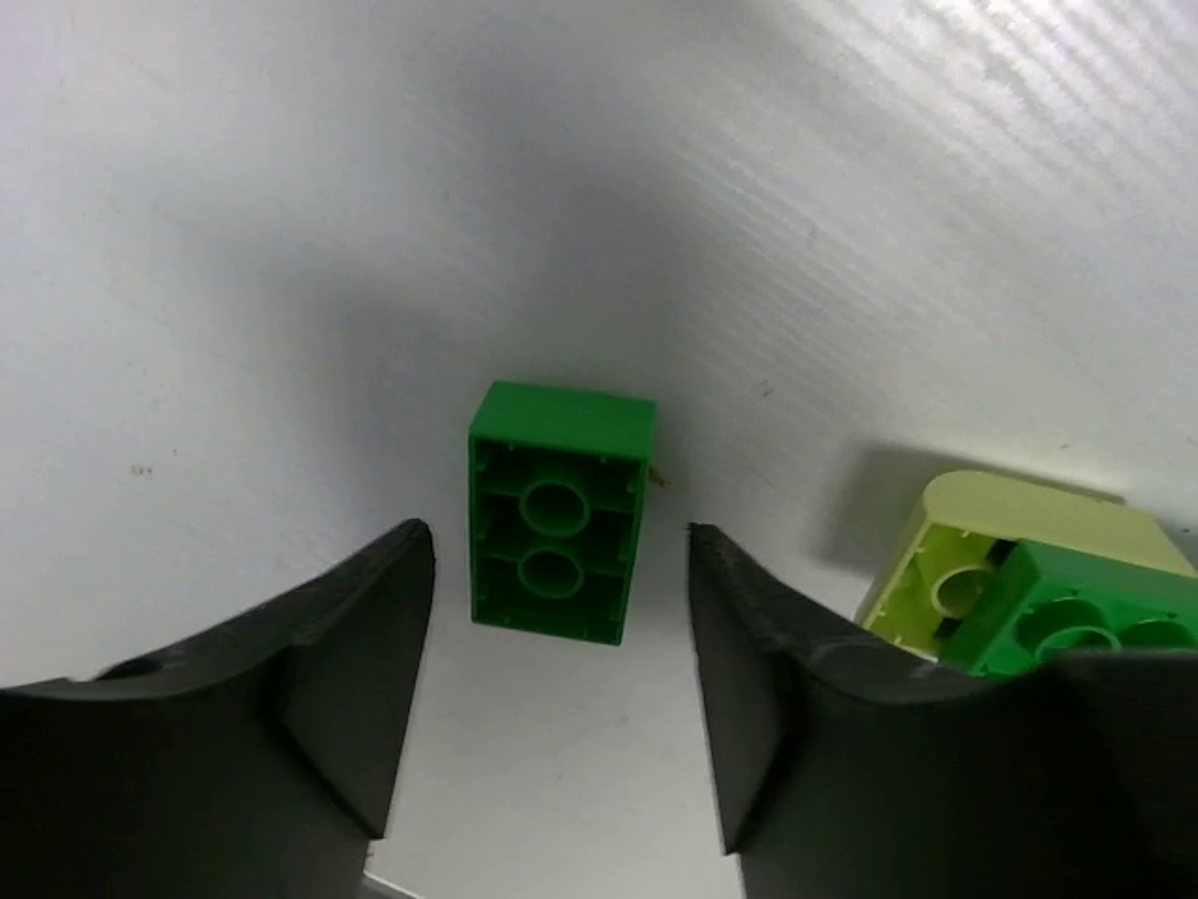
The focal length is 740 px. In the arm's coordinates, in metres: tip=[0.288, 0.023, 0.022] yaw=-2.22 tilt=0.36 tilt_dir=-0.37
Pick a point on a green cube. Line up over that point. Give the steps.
Green cube: pixel (558, 457)
Going straight down, the gripper lands at: (558, 539)
Error right in the picture ~ 0.002 m
Error up in the picture ~ 0.023 m
Picture right, in the arm's axes = (cos(yaw), sin(yaw)) = (cos(-2.22), sin(-2.22)) = (-0.605, -0.797)
Picture up, in the arm's axes = (-sin(yaw), cos(yaw)) = (0.797, -0.605)
Move = error right * picture right + error up * picture up = 0.002 * (-0.605, -0.797) + 0.023 * (0.797, -0.605) = (0.017, -0.016) m
Goal = tip + move = (0.288, 0.023) + (0.017, -0.016) = (0.305, 0.007) m
Distance to move = sqrt(0.017**2 + (-0.016)**2) = 0.023 m
Lined up before moving (within 0.02 m)? 0.023 >= 0.02, so no
